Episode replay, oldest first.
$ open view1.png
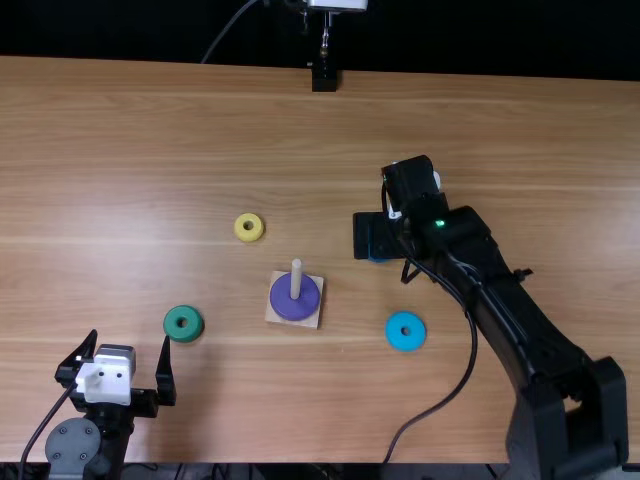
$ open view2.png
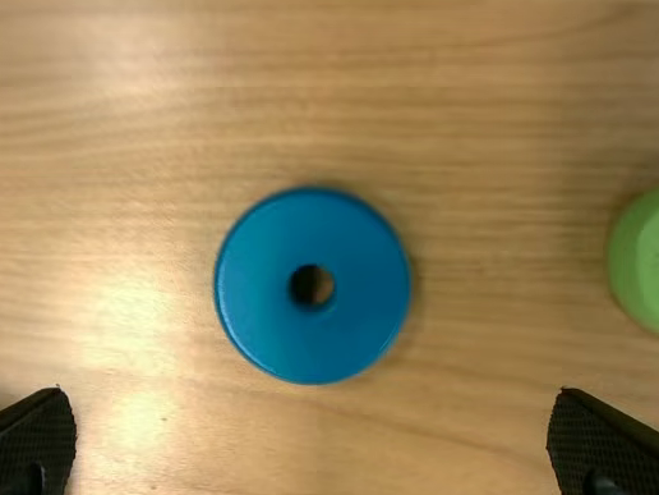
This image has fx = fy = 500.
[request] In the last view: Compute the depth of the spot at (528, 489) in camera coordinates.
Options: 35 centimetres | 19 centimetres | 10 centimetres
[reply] 19 centimetres
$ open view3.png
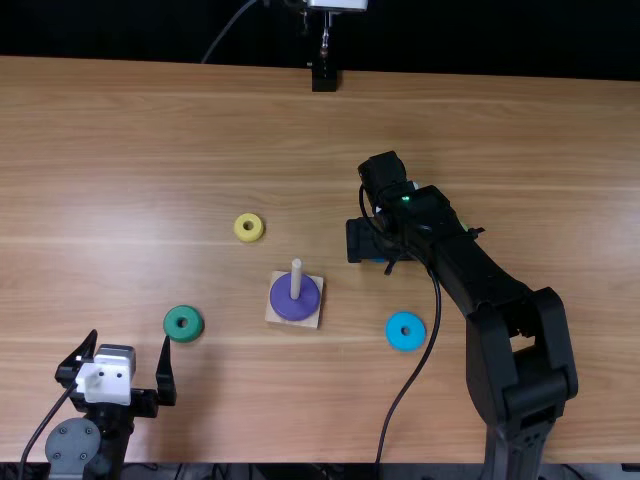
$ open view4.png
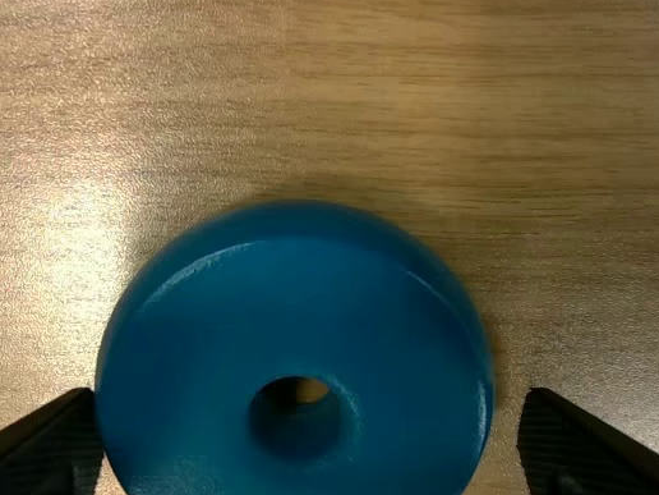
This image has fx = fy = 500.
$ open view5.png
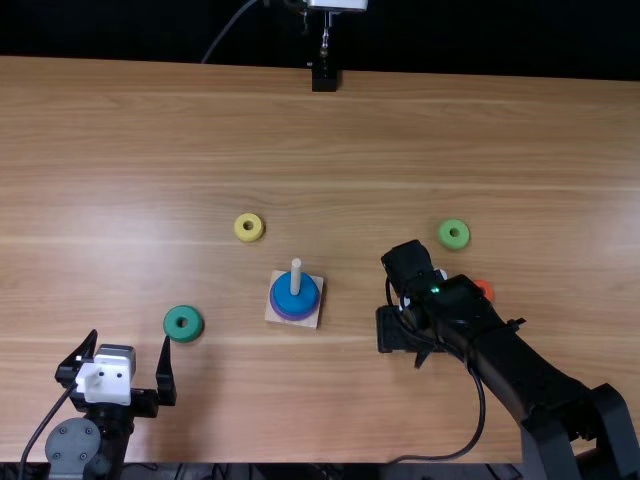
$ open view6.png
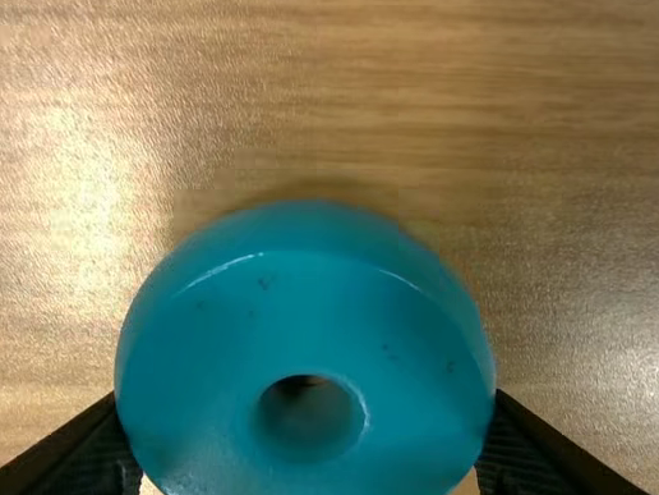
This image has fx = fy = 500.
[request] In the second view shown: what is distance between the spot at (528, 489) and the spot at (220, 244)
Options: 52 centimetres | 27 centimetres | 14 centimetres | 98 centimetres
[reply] 14 centimetres
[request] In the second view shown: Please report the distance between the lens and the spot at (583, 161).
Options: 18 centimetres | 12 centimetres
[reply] 18 centimetres
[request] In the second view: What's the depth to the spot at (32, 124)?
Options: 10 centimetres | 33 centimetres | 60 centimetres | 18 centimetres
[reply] 18 centimetres
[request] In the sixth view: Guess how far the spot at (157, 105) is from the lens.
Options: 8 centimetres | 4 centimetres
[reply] 8 centimetres
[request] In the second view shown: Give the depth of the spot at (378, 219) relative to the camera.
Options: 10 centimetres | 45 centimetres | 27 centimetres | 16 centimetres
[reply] 16 centimetres
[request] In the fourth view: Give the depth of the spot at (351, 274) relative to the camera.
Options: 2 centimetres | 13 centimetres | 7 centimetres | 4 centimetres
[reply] 7 centimetres
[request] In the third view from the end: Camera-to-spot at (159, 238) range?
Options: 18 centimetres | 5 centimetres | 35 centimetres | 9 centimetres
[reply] 9 centimetres
